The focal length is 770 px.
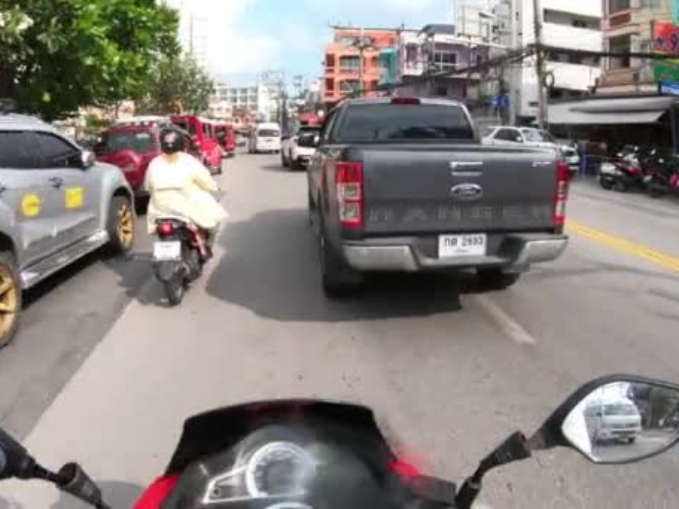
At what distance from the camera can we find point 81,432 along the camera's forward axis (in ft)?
13.7

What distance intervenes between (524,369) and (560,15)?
52.7m

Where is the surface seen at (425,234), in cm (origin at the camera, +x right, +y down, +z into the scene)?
(66, -15, 592)

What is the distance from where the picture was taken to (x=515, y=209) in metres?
6.02

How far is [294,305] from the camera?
6.89 m

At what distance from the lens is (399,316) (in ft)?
21.3

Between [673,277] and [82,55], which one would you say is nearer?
[673,277]

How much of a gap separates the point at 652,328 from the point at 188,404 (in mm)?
3823

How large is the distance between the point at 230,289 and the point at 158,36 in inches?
361

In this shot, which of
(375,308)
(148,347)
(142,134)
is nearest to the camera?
(148,347)

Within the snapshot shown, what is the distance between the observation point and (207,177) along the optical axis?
294 inches

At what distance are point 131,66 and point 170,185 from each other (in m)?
7.14

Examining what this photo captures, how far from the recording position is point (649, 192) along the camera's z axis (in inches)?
776

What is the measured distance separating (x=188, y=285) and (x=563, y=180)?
12.5 ft

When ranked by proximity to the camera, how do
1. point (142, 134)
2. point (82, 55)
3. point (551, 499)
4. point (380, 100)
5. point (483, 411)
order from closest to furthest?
point (551, 499), point (483, 411), point (380, 100), point (82, 55), point (142, 134)

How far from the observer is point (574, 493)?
138 inches

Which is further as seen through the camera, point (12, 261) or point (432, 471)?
point (12, 261)

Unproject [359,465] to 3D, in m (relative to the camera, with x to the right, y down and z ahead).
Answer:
(0.04, 0.47, 1.72)

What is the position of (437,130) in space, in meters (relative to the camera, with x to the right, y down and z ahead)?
(1.04, -1.32, 8.21)

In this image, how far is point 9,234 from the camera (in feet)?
19.5

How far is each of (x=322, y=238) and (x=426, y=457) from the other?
367cm

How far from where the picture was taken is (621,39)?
35.6 m

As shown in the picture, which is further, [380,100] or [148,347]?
[380,100]
